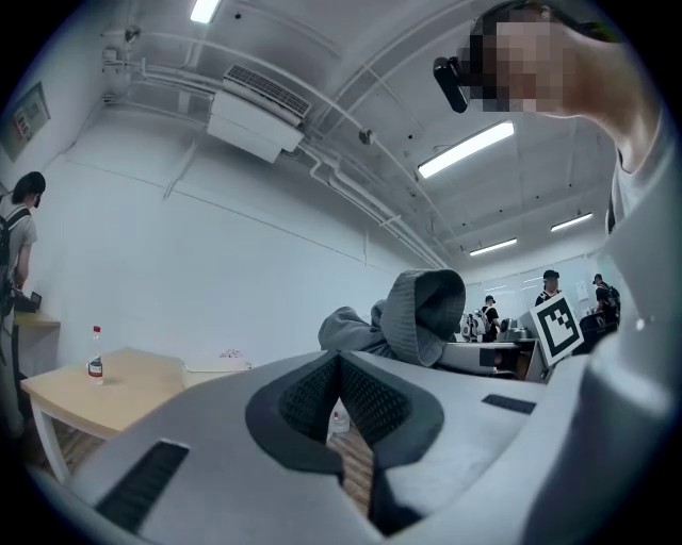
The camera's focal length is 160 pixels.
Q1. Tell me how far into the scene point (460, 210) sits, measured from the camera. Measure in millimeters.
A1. about 3337 millimeters

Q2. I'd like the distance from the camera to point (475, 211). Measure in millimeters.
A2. about 3230 millimeters

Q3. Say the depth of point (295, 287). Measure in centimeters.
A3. about 172.8 centimeters

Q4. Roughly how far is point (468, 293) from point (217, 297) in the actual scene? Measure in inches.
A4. about 231.1 inches

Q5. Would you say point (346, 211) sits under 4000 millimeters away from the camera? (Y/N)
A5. Y

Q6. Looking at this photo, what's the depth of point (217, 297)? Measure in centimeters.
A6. about 120.4 centimeters

